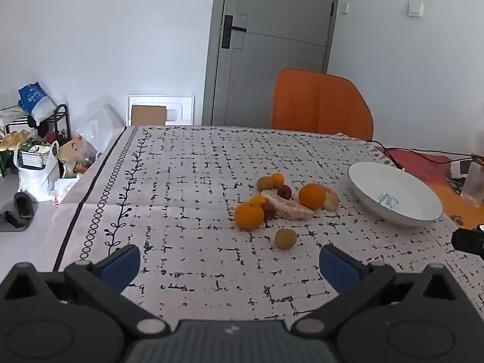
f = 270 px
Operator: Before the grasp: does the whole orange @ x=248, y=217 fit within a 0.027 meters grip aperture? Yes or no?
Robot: No
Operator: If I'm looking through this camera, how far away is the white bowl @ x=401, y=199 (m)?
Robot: 0.467
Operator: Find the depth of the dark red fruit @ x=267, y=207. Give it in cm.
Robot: 37.8
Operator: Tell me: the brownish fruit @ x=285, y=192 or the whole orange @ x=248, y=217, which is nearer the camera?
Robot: whole orange
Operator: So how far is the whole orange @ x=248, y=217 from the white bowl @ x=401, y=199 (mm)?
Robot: 337
